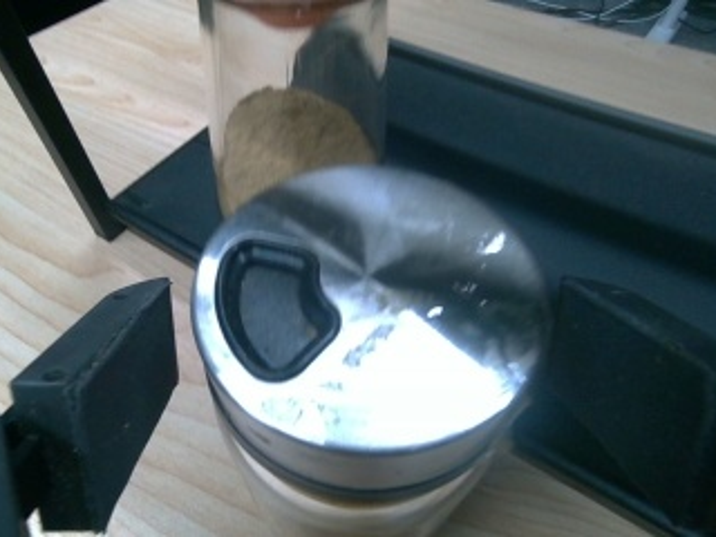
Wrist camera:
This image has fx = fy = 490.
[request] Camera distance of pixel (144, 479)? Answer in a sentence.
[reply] Pixel (144, 479) sits 14.9 cm from the camera.
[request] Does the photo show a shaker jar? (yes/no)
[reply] yes
